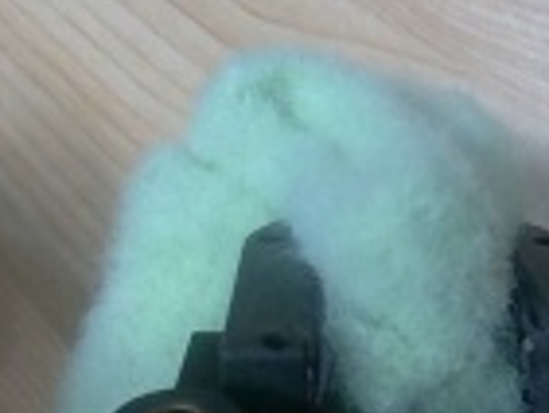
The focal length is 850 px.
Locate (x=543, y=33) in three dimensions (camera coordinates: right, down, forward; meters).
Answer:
(0.048, -0.031, 0.151)

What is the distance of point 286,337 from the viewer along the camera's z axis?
73mm

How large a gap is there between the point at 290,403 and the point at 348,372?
11 mm

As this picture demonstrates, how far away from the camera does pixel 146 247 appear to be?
94mm

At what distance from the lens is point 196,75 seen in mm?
186

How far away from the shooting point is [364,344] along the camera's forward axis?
81mm

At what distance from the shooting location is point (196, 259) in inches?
3.65

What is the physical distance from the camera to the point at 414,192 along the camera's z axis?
3.29 inches

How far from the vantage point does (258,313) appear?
7.7cm

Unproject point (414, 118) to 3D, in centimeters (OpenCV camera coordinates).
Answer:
(1.5, -0.9, 9.0)

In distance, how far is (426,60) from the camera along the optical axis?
0.525 ft

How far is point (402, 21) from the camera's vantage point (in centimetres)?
16.7

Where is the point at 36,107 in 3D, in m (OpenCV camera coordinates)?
(-0.056, -0.023, 0.206)

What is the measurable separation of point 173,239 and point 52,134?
114mm

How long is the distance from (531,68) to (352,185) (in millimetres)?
77
